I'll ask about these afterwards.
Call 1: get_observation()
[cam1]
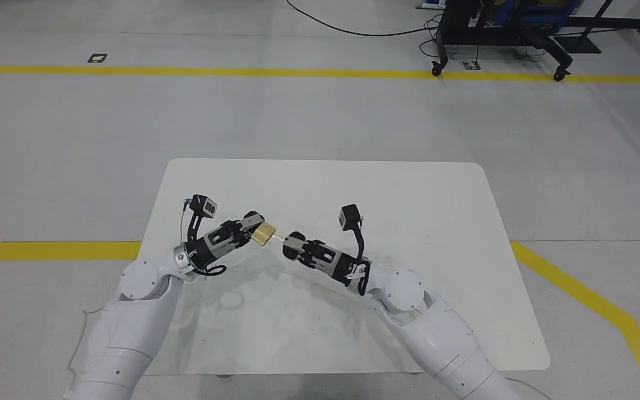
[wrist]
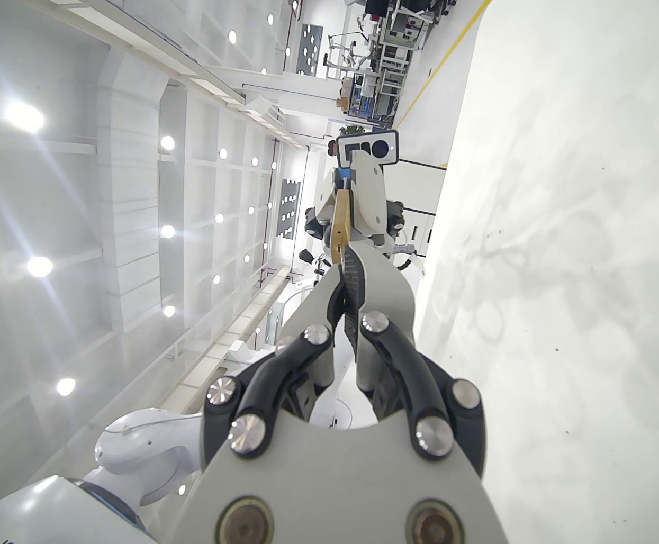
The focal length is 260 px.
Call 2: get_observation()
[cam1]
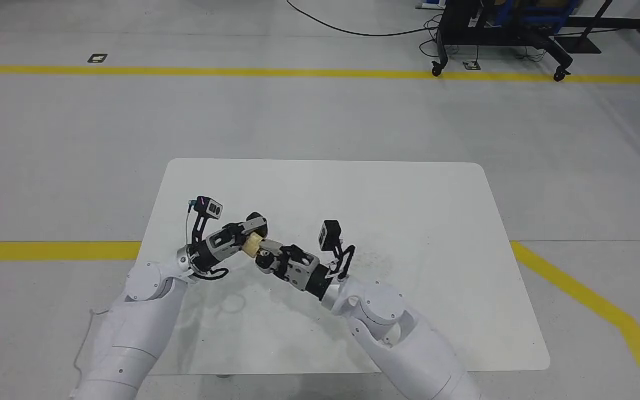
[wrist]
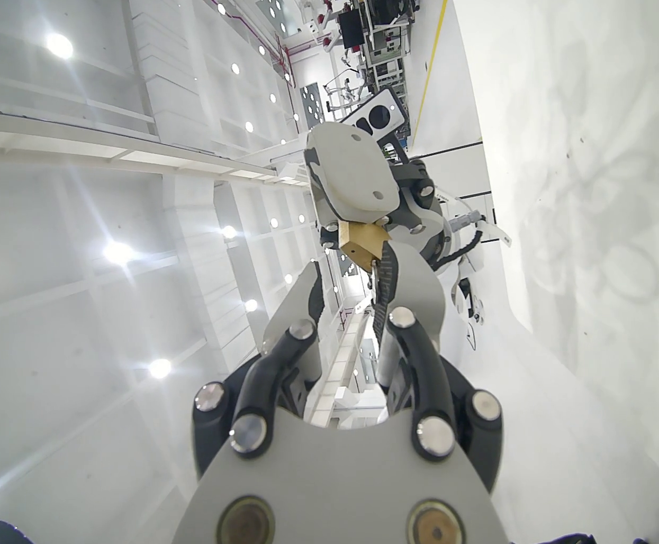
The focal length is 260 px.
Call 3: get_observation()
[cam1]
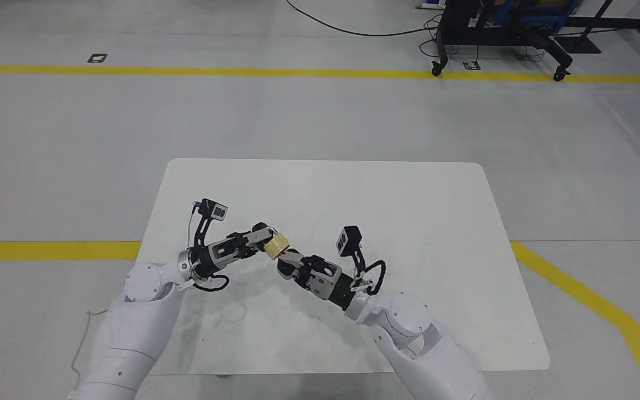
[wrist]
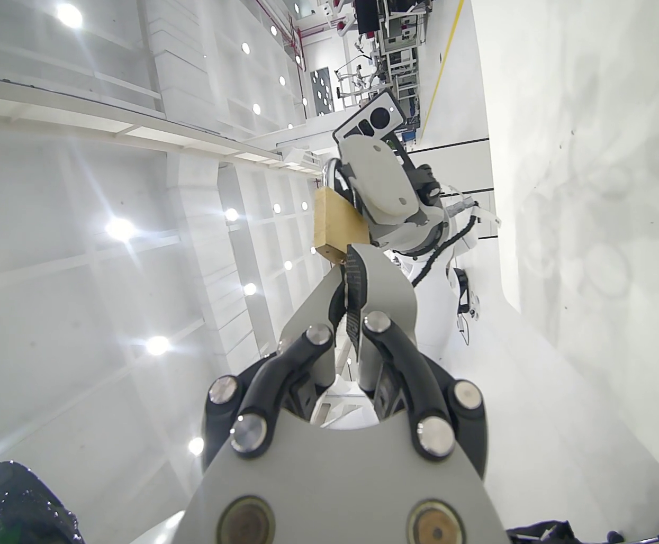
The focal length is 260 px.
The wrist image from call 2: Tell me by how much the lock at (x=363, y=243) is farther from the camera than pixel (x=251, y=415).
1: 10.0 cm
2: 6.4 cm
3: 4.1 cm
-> 1
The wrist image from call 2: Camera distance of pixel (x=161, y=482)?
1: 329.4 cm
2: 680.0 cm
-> 1
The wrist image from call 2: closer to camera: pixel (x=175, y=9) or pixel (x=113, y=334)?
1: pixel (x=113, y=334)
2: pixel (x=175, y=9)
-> 1
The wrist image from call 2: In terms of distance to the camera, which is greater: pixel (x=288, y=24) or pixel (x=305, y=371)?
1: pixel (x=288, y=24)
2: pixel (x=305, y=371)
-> 1
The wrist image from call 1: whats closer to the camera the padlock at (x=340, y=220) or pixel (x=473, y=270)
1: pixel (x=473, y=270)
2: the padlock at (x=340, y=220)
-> 2
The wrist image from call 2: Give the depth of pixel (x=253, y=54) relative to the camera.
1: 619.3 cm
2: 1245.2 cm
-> 1
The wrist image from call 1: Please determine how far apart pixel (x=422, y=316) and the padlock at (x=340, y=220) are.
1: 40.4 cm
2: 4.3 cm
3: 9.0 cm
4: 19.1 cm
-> 1
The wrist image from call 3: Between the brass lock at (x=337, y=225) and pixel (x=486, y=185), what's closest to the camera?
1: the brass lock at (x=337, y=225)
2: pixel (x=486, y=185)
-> 1
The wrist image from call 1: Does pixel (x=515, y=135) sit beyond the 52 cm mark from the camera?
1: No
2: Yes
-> 1
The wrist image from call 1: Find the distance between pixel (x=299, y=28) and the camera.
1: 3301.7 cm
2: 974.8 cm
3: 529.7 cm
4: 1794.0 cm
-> 3
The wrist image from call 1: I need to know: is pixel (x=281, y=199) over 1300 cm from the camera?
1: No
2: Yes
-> 1
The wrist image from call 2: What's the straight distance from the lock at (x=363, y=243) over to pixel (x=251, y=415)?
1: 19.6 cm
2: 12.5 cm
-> 2
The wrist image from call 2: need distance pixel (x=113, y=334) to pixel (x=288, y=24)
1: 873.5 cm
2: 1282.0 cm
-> 1
